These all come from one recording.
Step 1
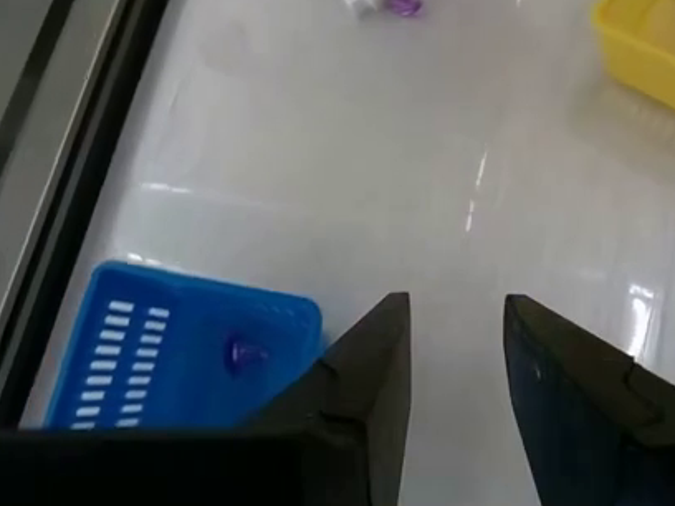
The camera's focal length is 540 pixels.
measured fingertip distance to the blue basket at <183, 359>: 0.223 metres.
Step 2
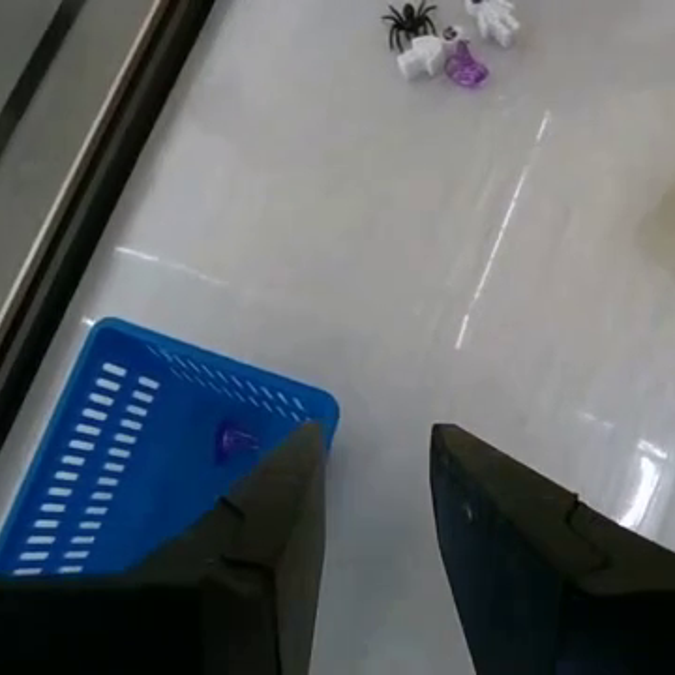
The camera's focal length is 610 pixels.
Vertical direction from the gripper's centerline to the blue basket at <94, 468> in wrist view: Down.
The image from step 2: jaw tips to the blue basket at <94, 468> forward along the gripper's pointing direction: 0.138 metres.
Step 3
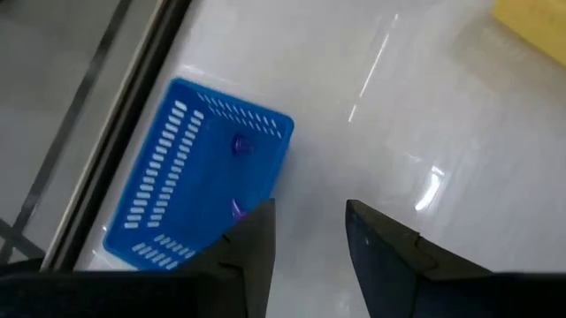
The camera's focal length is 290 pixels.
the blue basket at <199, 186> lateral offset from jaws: Left by 0.093 metres.
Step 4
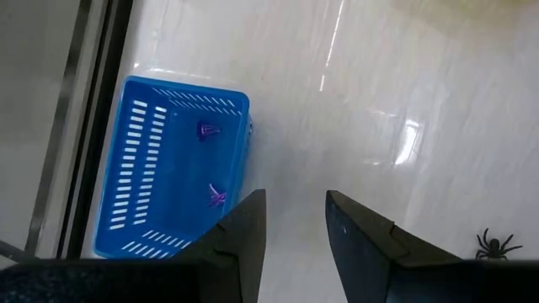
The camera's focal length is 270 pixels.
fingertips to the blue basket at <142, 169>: 0.197 metres.
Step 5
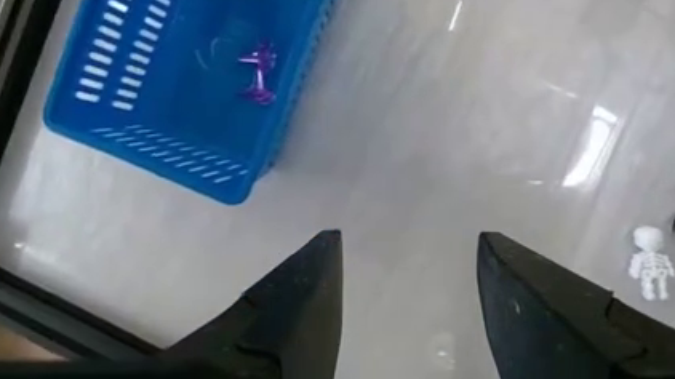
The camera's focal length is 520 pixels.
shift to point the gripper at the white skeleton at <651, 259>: Right by 0.130 metres / down by 0.075 metres.
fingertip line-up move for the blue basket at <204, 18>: Left by 0.102 metres / up by 0.033 metres.
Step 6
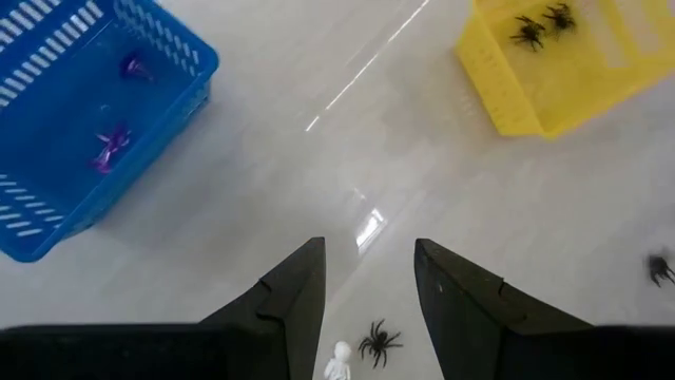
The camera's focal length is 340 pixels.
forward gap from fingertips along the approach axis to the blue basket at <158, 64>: 0.162 metres.
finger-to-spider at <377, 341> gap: 0.174 metres.
